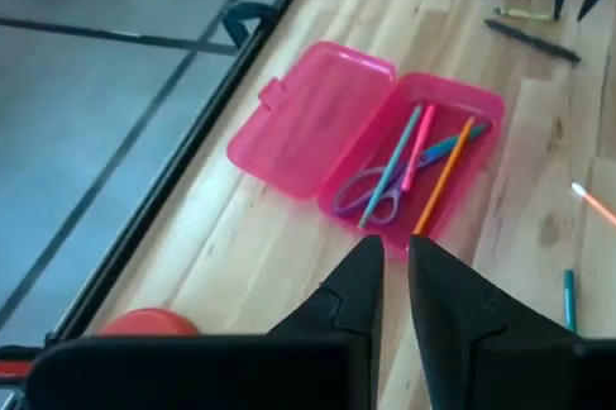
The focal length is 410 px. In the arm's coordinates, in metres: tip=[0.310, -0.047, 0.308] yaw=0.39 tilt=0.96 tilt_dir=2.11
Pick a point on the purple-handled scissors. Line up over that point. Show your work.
Purple-handled scissors: pixel (439, 149)
Where the gripper would land: (446, 400)
Offset right in the picture ≈ 0.022 m
Offset up in the picture ≈ 0.258 m
Picture right, in the arm's axes = (cos(yaw), sin(yaw)) = (cos(0.39), sin(0.39)) = (0.925, 0.380)
Picture up, in the arm's axes = (-sin(yaw), cos(yaw)) = (-0.380, 0.925)
Move = offset right * picture right + offset up * picture up = 0.022 * (0.925, 0.380) + 0.258 * (-0.380, 0.925) = (-0.078, 0.247) m
New position = tip + move = (0.310, -0.047) + (-0.078, 0.247) = (0.232, 0.200) m
Distance to move = sqrt((-0.078)^2 + 0.247^2) = 0.259 m
Lined up before the move (within 0.02 m)? 0.259 >= 0.02, so no
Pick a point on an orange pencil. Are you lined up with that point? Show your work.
Orange pencil: pixel (469, 123)
Where the gripper would land: (446, 400)
Offset right in the picture ≈ 0.062 m
Offset up in the picture ≈ 0.289 m
Picture right, in the arm's axes = (cos(yaw), sin(yaw)) = (cos(0.39), sin(0.39)) = (0.925, 0.380)
Picture up, in the arm's axes = (-sin(yaw), cos(yaw)) = (-0.380, 0.925)
Move = offset right * picture right + offset up * picture up = 0.062 * (0.925, 0.380) + 0.289 * (-0.380, 0.925) = (-0.052, 0.291) m
New position = tip + move = (0.310, -0.047) + (-0.052, 0.291) = (0.258, 0.244) m
Distance to move = sqrt((-0.052)^2 + 0.291^2) = 0.296 m
Lined up (within 0.02 m)? 0.296 >= 0.02, so no
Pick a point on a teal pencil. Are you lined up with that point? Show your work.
Teal pencil: pixel (416, 113)
Where the gripper would land: (446, 400)
Offset right in the picture ≈ 0.001 m
Offset up in the picture ≈ 0.320 m
Picture right, in the arm's axes = (cos(yaw), sin(yaw)) = (cos(0.39), sin(0.39)) = (0.925, 0.380)
Picture up, in the arm's axes = (-sin(yaw), cos(yaw)) = (-0.380, 0.925)
Move = offset right * picture right + offset up * picture up = 0.001 * (0.925, 0.380) + 0.320 * (-0.380, 0.925) = (-0.121, 0.296) m
New position = tip + move = (0.310, -0.047) + (-0.121, 0.296) = (0.189, 0.249) m
Distance to move = sqrt((-0.121)^2 + 0.296^2) = 0.320 m
Lined up (within 0.02 m)? 0.320 >= 0.02, so no
